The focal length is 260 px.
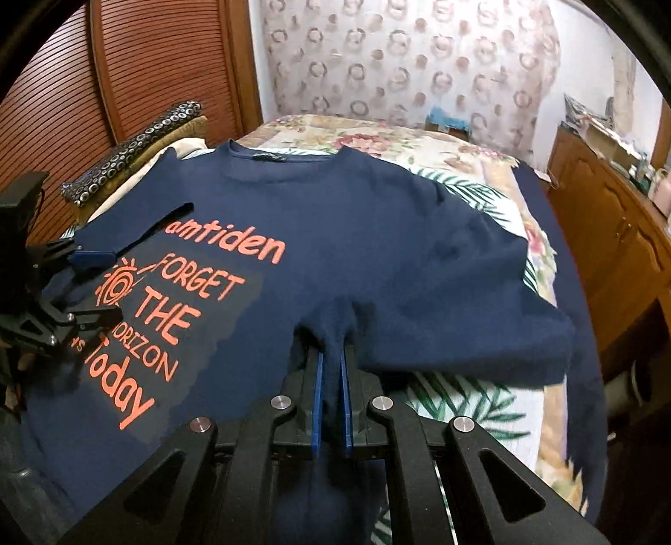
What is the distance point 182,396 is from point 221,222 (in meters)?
0.140

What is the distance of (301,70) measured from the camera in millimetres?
1644

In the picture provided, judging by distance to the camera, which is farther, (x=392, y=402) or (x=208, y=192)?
(x=208, y=192)

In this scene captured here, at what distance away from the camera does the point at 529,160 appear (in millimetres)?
1472

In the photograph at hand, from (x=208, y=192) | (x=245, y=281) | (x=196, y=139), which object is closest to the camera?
(x=245, y=281)

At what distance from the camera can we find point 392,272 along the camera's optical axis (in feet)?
0.501

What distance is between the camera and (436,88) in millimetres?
1452

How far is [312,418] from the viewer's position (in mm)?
69

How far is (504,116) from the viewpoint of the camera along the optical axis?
1.350 m

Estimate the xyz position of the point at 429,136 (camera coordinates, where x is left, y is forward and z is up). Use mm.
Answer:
(-463, 1124, 679)

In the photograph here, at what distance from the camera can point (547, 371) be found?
0.347ft

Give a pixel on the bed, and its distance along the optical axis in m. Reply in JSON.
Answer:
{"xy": [475, 165], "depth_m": 0.915}

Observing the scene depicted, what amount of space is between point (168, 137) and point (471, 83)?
192.5 centimetres

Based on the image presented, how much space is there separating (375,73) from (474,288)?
6.668ft

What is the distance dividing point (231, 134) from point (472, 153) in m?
1.188

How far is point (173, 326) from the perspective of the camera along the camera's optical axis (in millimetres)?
129

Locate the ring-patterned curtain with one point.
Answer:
(420, 59)

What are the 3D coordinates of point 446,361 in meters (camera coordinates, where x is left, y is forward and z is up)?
(-0.051, 0.109, -0.040)

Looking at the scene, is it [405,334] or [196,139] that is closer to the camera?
[405,334]
